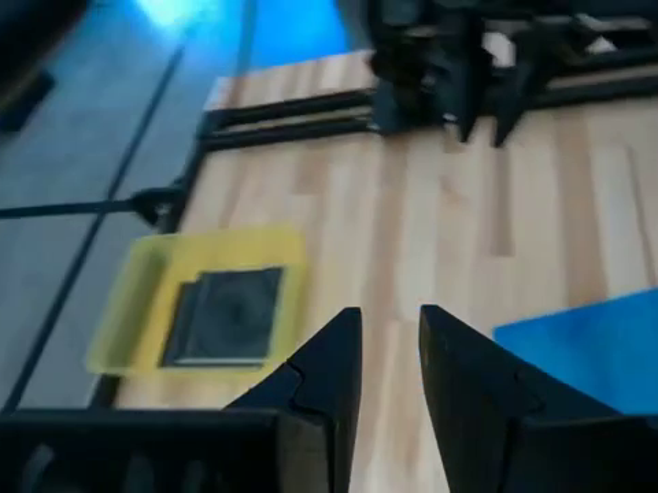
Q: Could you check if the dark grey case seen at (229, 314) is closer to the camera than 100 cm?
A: Yep
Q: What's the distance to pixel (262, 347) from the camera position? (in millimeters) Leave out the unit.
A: 538
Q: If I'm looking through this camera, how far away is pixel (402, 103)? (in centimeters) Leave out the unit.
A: 60.7
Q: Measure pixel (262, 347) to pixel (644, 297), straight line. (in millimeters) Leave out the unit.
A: 412
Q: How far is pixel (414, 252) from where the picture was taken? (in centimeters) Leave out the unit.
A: 53.4
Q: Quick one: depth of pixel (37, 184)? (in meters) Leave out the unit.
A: 2.577
